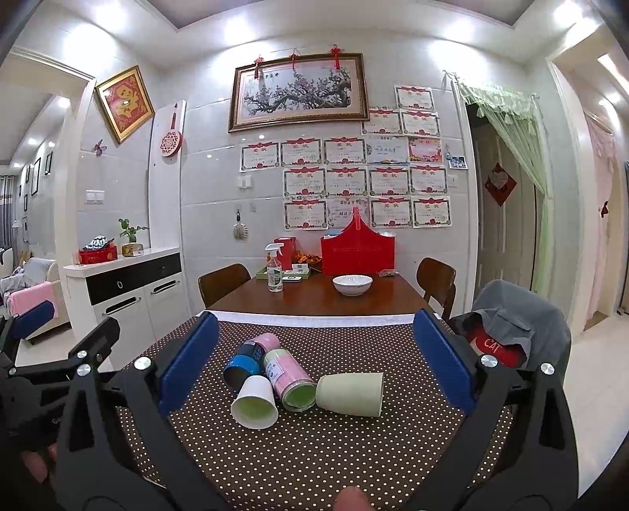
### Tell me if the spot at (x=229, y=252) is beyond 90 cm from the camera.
Yes

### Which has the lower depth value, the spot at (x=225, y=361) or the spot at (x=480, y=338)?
The spot at (x=225, y=361)

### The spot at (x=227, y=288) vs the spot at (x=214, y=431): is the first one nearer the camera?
No

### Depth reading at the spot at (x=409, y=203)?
146.6 cm

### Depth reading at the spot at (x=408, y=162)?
143.7 cm

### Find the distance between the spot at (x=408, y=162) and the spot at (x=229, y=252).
135.8 cm

